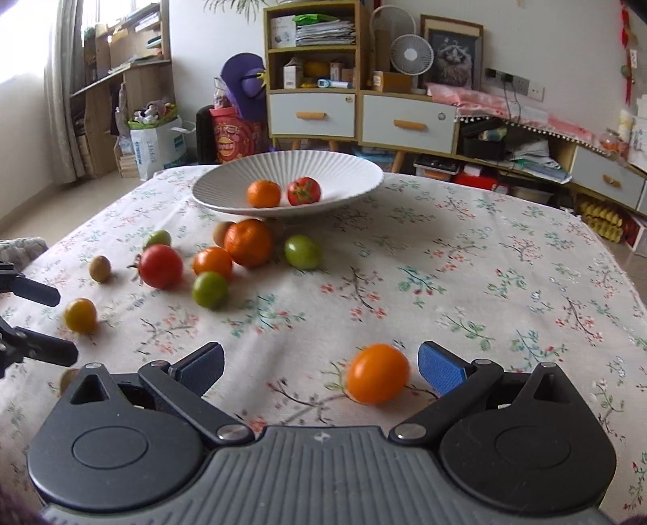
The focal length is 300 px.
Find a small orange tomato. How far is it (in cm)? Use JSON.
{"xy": [378, 379], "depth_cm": 14.2}
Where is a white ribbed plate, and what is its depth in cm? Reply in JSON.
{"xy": [226, 190], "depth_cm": 32.2}
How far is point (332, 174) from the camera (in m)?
0.36
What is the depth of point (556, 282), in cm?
22.1
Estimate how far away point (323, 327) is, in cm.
19.7
